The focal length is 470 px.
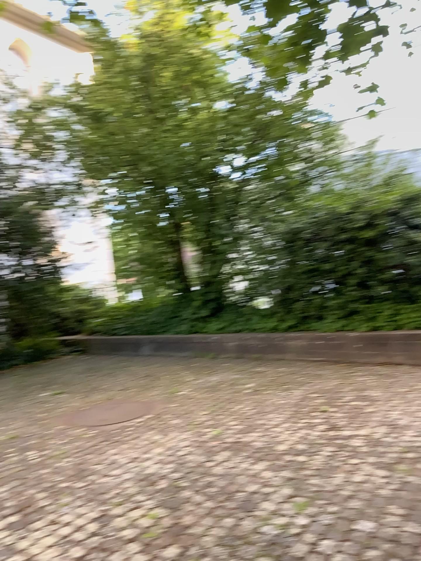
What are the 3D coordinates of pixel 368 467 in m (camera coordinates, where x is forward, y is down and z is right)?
(2.84, 1.17, 0.96)

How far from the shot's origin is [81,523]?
2480mm

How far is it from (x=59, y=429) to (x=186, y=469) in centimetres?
154

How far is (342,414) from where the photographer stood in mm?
3803

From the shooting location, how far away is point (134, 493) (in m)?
2.77

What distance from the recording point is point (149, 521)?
2.44m

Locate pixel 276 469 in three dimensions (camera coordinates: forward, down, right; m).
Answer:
(2.91, 1.21, 0.42)

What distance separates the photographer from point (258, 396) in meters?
4.52

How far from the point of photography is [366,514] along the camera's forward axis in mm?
2322

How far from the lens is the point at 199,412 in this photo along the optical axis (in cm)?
421

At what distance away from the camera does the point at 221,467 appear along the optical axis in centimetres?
302

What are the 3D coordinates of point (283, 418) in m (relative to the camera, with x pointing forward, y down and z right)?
(3.83, 1.18, 0.60)

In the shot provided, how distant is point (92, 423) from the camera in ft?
13.6

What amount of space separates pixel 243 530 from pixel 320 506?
1.45 ft
